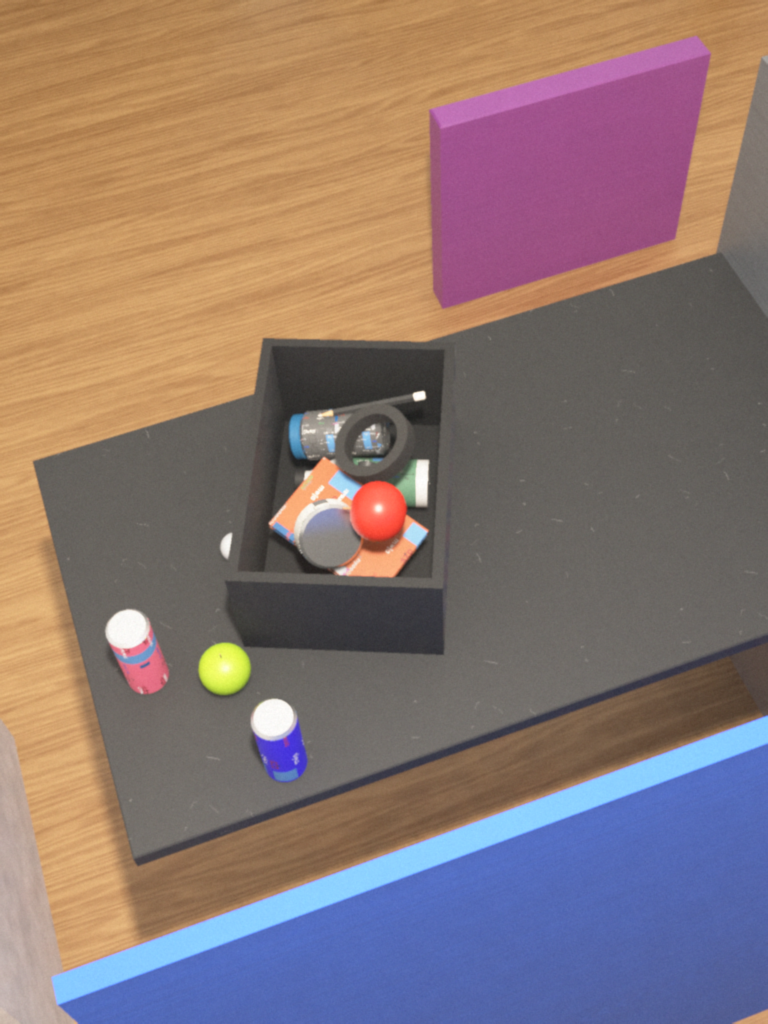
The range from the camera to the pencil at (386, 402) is 173 centimetres.
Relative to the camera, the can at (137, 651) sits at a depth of 156 centimetres.
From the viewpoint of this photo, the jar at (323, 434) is 174 centimetres away.
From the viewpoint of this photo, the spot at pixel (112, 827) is 240 centimetres away.
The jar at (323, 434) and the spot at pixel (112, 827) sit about 104 centimetres from each other.
